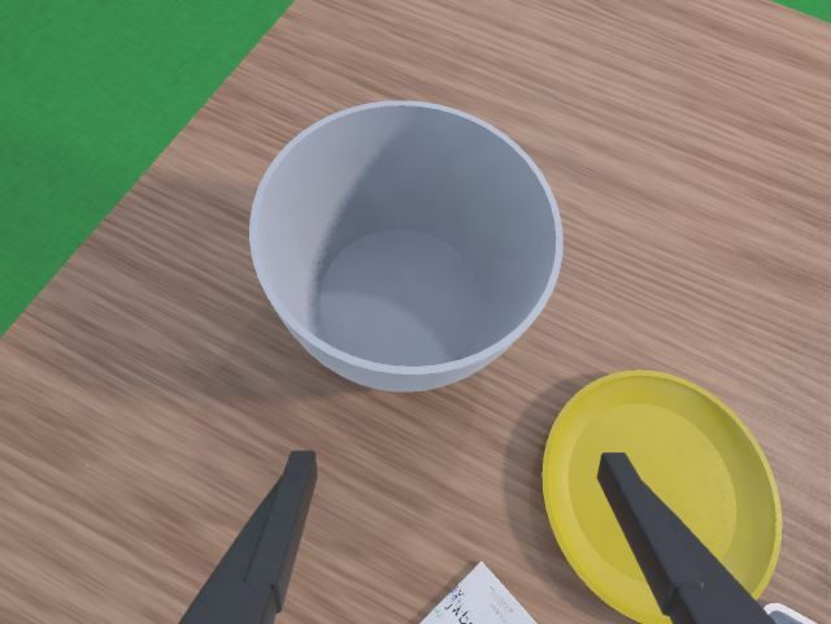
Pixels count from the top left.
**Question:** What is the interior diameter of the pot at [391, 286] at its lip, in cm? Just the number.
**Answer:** 15.2

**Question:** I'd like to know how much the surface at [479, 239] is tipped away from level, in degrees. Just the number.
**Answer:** 71

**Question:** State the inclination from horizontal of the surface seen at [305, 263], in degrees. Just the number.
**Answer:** 72

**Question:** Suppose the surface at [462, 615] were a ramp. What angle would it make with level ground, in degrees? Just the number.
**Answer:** 39

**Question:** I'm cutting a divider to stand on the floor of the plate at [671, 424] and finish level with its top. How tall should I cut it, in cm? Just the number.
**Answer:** 1.1

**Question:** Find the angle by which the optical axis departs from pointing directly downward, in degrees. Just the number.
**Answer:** 22

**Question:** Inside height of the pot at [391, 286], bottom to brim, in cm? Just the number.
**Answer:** 10.2

